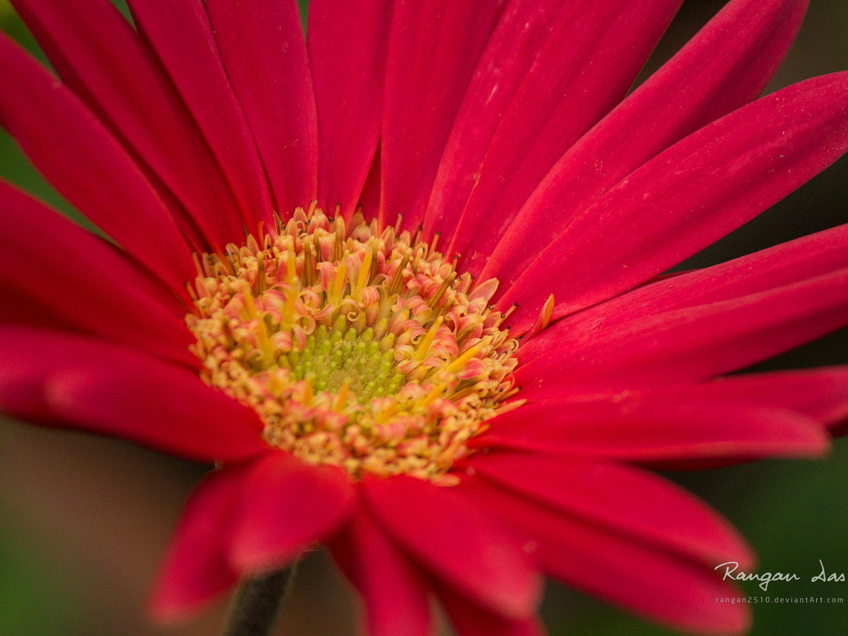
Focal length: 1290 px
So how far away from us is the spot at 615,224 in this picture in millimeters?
113 mm
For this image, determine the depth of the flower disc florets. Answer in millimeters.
119 mm
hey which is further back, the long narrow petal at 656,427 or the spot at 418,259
the spot at 418,259
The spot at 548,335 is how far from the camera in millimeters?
116 mm
